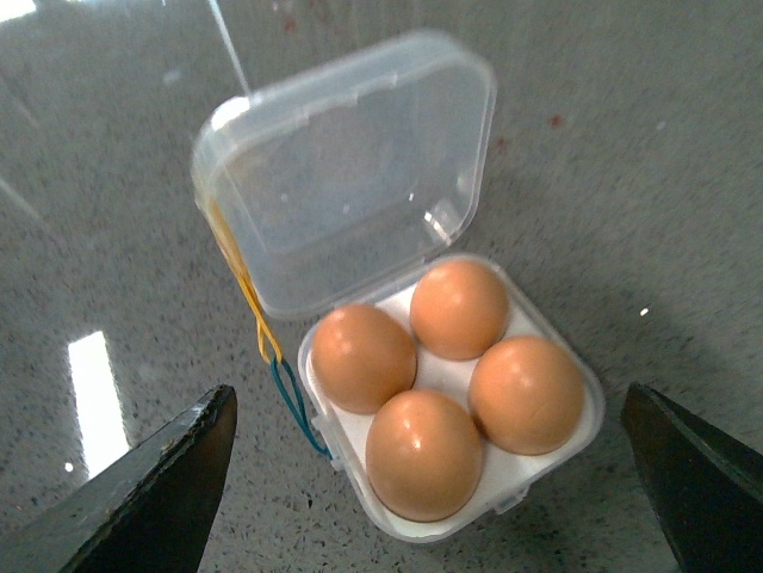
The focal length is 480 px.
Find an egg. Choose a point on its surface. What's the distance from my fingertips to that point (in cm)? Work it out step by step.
Where the fingertips would meet: at (419, 399), depth ~ 10.0 cm
Egg: at (425, 442), depth ~ 15.3 cm
Forward = object depth - fingertip depth = 15.3 - 10.0 = 5.3 cm
Right of the fingertips ~ 0.6 cm
Down from the fingertips ~ 2.6 cm
Distance = sqrt(forward**2 + right**2 + down**2) = sqrt(5.3**2 + 0.6**2 + 2.6**2) = 5.9 cm
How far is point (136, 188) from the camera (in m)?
0.325
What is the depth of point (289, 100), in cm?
13.1
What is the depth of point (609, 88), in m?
0.351
